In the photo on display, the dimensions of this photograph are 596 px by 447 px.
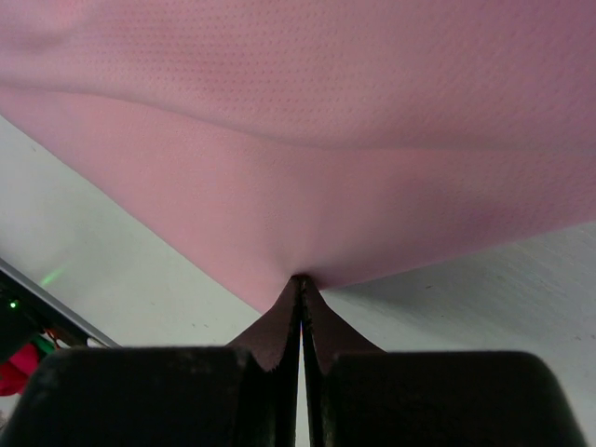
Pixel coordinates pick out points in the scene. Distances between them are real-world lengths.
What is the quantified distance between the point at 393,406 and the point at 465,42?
0.235 feet

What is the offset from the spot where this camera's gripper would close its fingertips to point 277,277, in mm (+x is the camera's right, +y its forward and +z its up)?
(-10, 7, -3)

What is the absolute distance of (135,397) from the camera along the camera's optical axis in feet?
0.102

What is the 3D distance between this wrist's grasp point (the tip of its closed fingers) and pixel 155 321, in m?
0.182

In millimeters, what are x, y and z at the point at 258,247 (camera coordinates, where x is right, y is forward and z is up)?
(-19, 151, -7)

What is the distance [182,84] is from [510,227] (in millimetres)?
103

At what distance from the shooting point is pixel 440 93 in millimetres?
81

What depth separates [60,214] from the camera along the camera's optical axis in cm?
23.7

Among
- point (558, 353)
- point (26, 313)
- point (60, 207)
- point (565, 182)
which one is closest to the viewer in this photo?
point (565, 182)

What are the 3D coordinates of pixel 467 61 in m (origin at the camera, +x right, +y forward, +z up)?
(0.033, 0.075, 0.035)

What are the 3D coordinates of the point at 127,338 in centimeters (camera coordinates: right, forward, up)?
(-17.3, 35.3, -10.6)

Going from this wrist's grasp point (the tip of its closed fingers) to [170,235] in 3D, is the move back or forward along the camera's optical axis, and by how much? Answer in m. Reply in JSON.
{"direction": "forward", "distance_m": 0.035}

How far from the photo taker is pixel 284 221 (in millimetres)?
133

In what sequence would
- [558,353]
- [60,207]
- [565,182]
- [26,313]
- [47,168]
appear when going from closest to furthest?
[565,182] → [558,353] → [47,168] → [60,207] → [26,313]

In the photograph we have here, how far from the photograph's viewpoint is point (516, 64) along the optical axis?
7.1 cm

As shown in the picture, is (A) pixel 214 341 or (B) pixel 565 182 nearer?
(B) pixel 565 182

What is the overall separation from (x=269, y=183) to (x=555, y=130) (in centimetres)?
8.2

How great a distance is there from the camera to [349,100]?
3.67 inches

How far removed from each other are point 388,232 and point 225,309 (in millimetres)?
122

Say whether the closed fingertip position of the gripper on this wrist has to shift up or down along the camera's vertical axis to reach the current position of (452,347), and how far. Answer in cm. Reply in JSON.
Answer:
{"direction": "down", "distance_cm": 2.5}

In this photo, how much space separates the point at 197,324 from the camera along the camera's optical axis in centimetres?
24.0

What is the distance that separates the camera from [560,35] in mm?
65

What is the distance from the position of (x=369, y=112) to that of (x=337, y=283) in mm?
71

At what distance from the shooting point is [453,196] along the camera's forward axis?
9.7 centimetres

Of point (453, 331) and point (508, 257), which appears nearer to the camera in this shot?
point (508, 257)

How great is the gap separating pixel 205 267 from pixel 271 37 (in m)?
0.121
